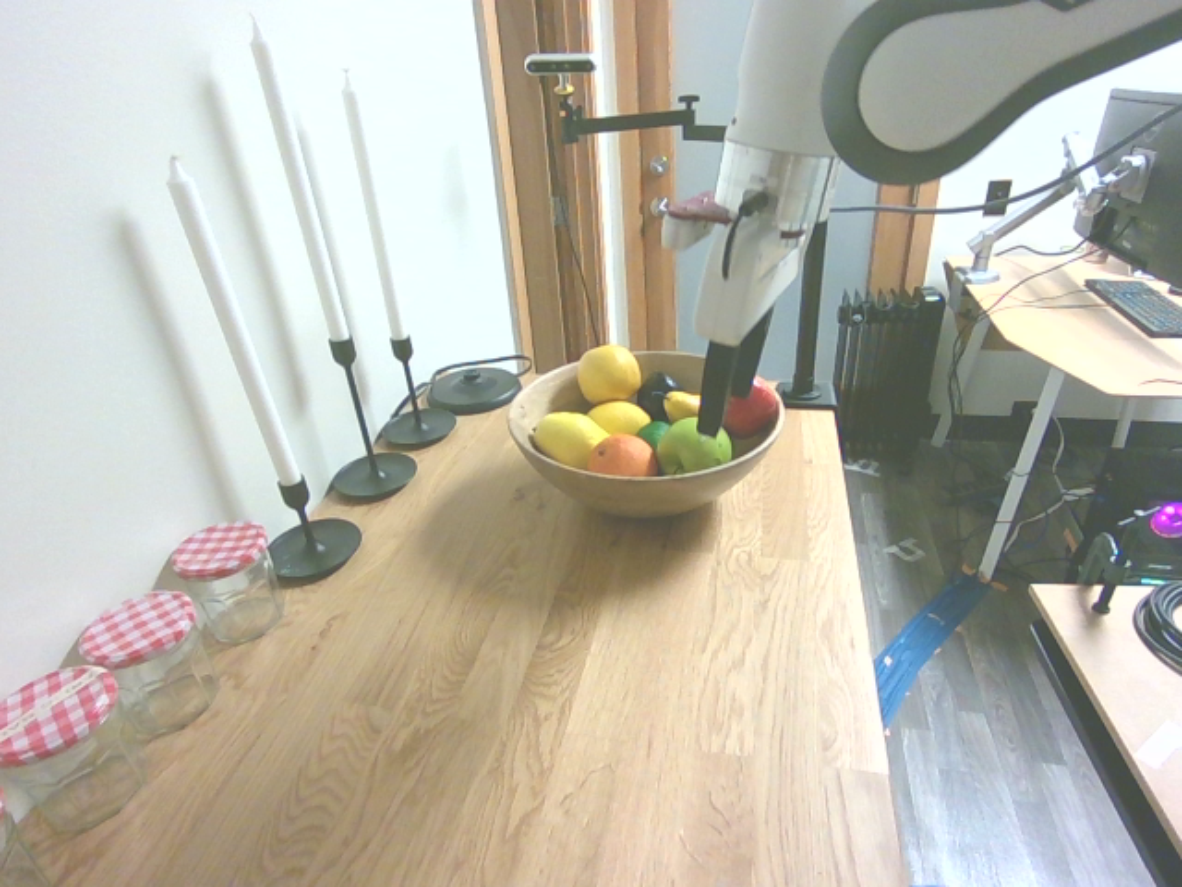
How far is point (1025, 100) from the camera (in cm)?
37.9
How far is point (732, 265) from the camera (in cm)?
49.9
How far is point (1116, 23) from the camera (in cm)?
35.6
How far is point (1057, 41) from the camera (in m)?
0.36
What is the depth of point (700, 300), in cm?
51.5
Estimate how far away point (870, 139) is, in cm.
40.7
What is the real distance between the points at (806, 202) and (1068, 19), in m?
0.19
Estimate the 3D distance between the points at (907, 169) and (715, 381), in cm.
21.7
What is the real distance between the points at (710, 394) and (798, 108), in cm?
21.7
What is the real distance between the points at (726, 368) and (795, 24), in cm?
23.6
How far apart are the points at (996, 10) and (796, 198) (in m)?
0.17
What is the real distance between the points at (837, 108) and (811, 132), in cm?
8.8
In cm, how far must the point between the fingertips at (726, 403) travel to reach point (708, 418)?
4.9
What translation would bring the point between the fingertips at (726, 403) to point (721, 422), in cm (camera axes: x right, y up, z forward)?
-1.3, -1.8, -4.4
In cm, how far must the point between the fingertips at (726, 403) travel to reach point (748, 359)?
5.0
